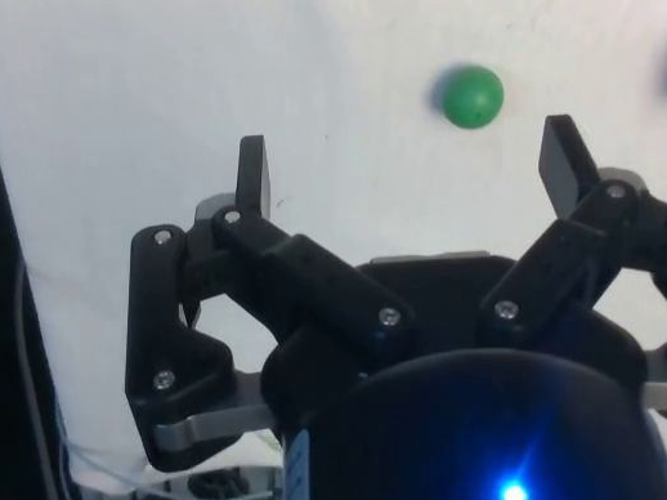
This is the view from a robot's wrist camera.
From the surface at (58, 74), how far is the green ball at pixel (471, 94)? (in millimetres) 300 mm
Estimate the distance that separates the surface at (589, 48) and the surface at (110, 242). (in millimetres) 413 mm
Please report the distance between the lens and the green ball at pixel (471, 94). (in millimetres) 547 mm
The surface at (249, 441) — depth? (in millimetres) 833 mm
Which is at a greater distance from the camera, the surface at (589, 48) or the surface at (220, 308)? the surface at (220, 308)
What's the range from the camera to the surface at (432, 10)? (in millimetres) 545 mm
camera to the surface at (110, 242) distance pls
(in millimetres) 674 mm
